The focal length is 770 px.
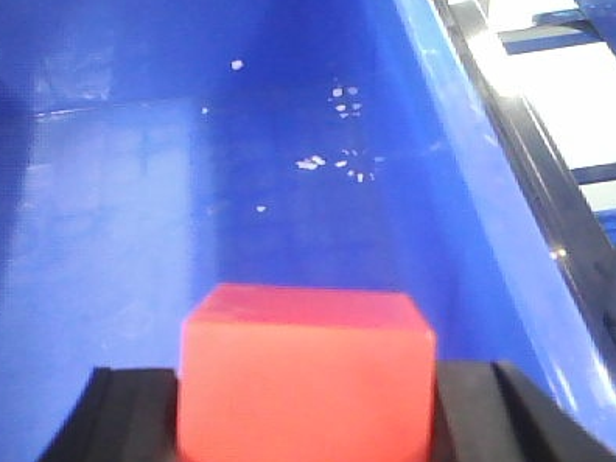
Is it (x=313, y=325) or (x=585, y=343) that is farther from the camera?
(x=585, y=343)

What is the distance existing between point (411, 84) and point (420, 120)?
0.020m

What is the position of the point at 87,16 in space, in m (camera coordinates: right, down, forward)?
(-0.156, -0.153, 0.545)

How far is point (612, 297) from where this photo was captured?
0.400 m

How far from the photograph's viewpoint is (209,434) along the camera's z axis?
0.104 metres

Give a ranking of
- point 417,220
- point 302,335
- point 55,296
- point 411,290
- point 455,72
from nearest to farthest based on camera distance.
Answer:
point 302,335, point 455,72, point 417,220, point 411,290, point 55,296

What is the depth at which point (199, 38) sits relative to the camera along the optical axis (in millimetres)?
567

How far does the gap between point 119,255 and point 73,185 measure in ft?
0.264

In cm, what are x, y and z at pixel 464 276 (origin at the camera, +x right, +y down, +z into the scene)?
(6.0, 1.7, 29.6)

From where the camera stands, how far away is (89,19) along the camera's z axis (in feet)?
1.795

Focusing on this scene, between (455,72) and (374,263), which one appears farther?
(374,263)

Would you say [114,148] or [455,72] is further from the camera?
[114,148]

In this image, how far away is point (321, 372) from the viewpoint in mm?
102

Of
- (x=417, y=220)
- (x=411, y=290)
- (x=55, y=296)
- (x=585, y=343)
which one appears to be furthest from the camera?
(x=55, y=296)

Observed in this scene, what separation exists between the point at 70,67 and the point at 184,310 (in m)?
0.229

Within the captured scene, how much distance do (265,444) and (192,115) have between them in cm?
50.0

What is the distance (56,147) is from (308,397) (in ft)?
1.662

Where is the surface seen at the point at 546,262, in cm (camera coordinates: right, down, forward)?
(7.5, 1.0, 24.5)

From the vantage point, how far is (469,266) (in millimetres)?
288

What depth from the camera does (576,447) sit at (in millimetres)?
87

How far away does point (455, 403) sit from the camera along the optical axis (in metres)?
0.102

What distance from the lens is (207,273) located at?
1.554ft

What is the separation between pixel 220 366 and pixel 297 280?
1.191 feet
